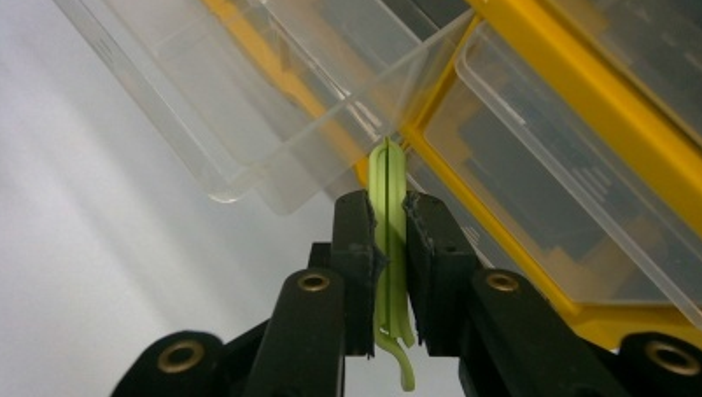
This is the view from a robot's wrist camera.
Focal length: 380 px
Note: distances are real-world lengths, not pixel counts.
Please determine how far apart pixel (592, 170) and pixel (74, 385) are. Looks like 0.327 m.
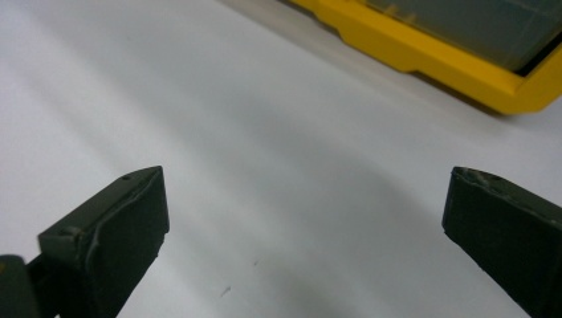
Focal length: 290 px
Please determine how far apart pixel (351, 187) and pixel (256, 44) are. Looks like 0.133 m.
